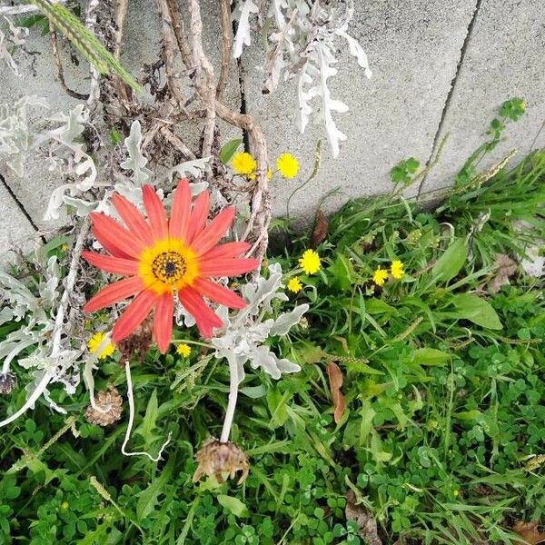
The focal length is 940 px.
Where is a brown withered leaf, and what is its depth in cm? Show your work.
Location: (336, 390)
Opposite edges: (332, 361), (340, 421)
Size in the image = √((340 − 332)² + (421 − 361)²) = 61 px
True size ≈ 3.8 cm
Depth = focal length × true size / size in the image = 940 × 3.8 / 61 = 58.6 cm
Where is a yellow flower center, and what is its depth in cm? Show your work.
Location: (168, 266)
Opposite edges: (138, 272), (196, 261)
Size in the image = √((196 − 138)² + (272 − 261)²) = 59 px
True size ≈ 2.7 cm
Depth = focal length × true size / size in the image = 940 × 2.7 / 59 = 43.0 cm
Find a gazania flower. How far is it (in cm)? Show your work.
Location: (166, 262)
Opposite edges: (86, 303), (248, 245)
Size in the image = √((248 − 86)² + (303 − 245)²) = 172 px
True size ≈ 7.8 cm
Depth = focal length × true size / size in the image = 940 × 7.8 / 172 = 42.6 cm
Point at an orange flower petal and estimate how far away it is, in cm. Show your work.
Location: (180, 211)
Opposite edges: (177, 238), (184, 178)
Size in the image = √((184 − 177)² + (238 − 178)²) = 60 px
True size ≈ 2.7 cm
Depth = focal length × true size / size in the image = 940 × 2.7 / 60 = 42.3 cm
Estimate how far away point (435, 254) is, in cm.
66.2
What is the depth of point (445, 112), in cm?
63.0
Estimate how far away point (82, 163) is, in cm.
47.2
